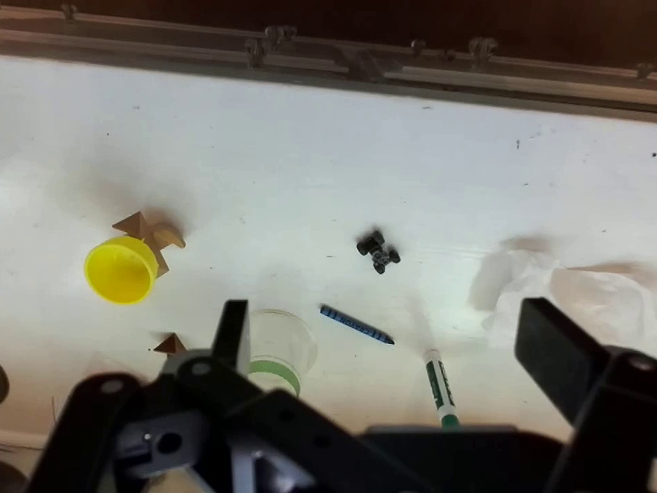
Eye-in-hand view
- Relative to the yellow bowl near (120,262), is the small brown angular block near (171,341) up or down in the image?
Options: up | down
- down
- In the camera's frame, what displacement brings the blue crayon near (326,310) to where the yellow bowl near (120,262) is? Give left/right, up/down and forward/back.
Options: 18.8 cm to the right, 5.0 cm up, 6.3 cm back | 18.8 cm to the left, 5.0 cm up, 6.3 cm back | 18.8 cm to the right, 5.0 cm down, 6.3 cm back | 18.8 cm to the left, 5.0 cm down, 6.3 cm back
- 18.8 cm to the left, 5.0 cm up, 6.3 cm back
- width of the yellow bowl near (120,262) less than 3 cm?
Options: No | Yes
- No
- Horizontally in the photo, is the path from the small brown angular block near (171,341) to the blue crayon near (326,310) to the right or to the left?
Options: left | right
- right
